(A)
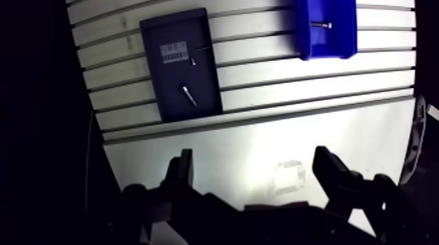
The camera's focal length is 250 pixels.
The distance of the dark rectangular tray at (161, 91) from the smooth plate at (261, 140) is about 24 cm.
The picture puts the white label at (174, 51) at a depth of 47 cm.
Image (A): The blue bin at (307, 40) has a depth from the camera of 40 cm.
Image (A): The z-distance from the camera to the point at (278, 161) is 56 cm.
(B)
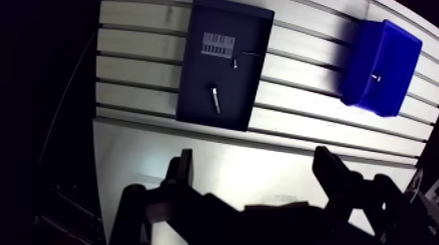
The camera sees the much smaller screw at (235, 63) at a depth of 40 cm.
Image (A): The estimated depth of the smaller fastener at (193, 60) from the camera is 47 cm.
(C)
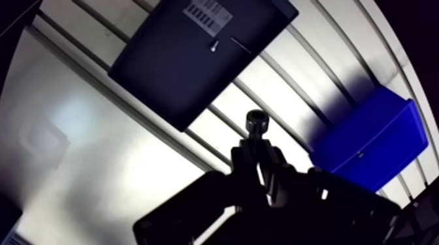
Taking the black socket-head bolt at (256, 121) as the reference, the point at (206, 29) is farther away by 13 cm.
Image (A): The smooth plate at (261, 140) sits 54 cm from the camera.
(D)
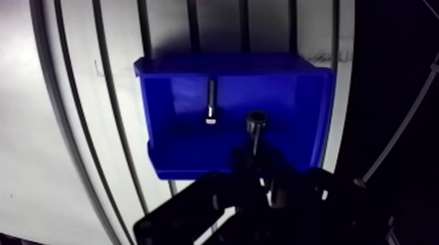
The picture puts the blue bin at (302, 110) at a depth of 24 cm.
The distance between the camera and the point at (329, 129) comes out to 29 cm.
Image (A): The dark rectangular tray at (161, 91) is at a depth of 50 cm.
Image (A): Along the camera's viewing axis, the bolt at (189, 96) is 49 cm out.
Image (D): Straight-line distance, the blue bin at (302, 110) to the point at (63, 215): 40 cm.
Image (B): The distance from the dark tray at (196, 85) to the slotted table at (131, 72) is 12 cm.
